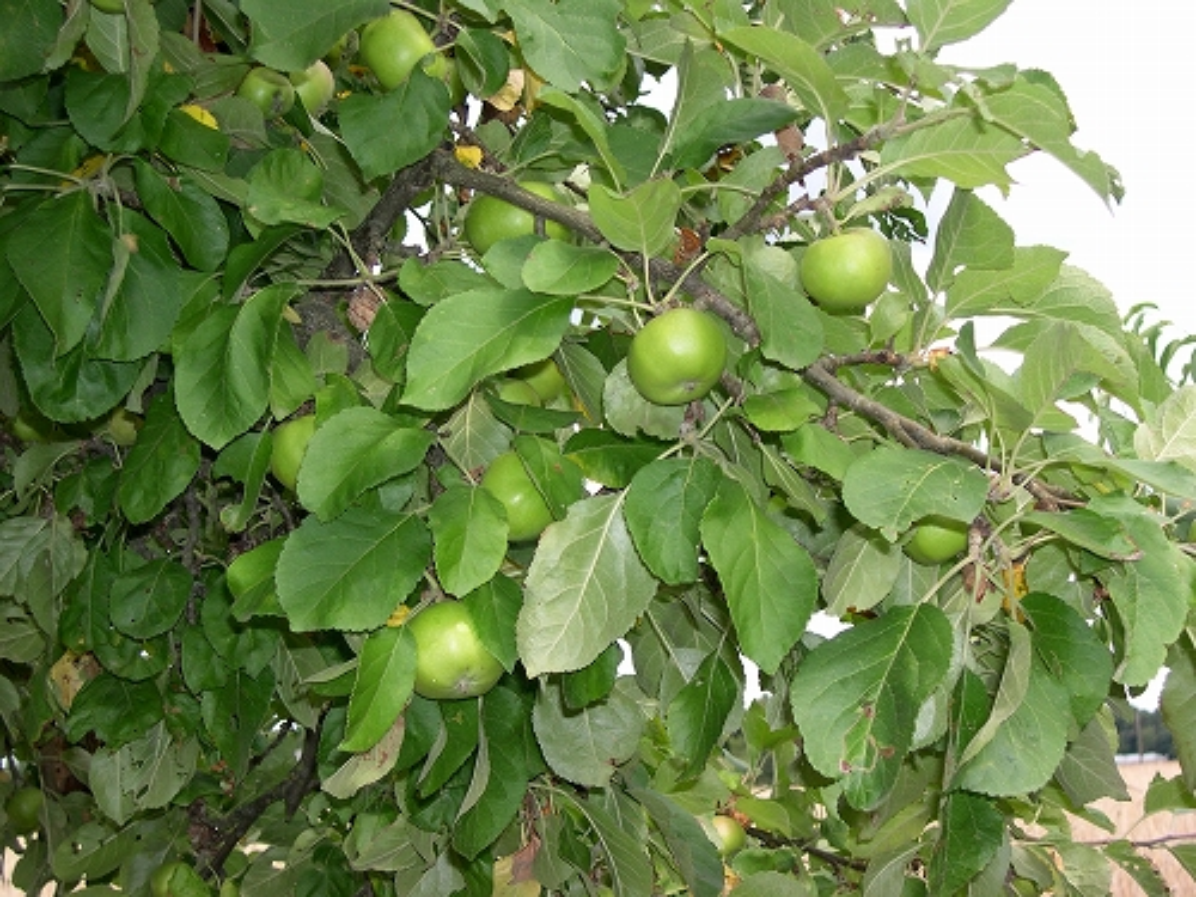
Query: Let me know the depth of the brown branch @ <917, 429>. In mm, please.
Result: 1013
Query: Let me know the depth of the green apple @ <508, 218>. In mm, please.
Result: 1125
Query: Let me know the depth of the green leaf @ <871, 697>. In mm, please.
Result: 978
Query: Let me know the depth of the spot at pixel <936, 159>. In mm, please.
Result: 1000
Query: Let me know the depth of the spot at pixel <1182, 369>. In mm, please.
Result: 1260
Query: Let me know the depth of the spot at pixel <802, 20>. In mm, please.
Result: 1075
Query: Report the depth value at the spot at pixel <65, 611>. In mm, please.
Result: 1331
Query: Please compute the straight-line distance between the spot at pixel <1182, 369> and the brown branch @ <917, 429>. In mm, please.
Result: 345
